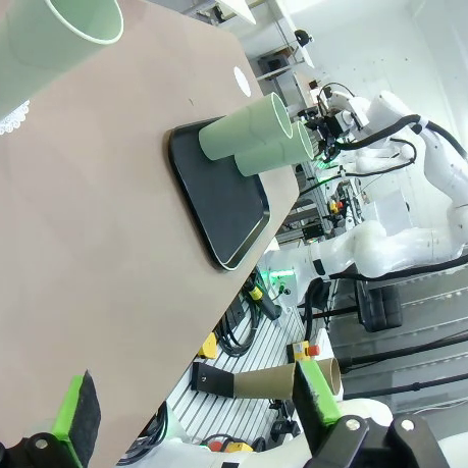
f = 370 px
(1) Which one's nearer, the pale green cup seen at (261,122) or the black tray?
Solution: The pale green cup.
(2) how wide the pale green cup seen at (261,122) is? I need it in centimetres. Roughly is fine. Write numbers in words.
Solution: Seven centimetres.
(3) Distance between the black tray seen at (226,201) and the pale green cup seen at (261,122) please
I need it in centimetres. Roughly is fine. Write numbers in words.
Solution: Eighteen centimetres.
